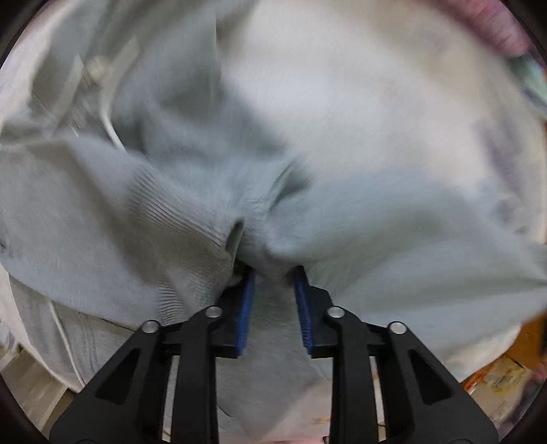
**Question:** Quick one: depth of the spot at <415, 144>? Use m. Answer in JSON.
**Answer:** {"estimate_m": 0.133}

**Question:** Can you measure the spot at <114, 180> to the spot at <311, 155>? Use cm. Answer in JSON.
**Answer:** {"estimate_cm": 11.7}

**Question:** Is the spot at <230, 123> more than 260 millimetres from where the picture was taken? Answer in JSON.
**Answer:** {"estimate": false}

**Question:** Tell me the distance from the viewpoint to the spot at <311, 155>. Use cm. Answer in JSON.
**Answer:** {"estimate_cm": 12.7}

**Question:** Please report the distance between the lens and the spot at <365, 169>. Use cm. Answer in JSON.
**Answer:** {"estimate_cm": 13.2}

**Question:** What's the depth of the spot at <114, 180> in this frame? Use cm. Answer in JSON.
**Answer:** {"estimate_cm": 8.5}

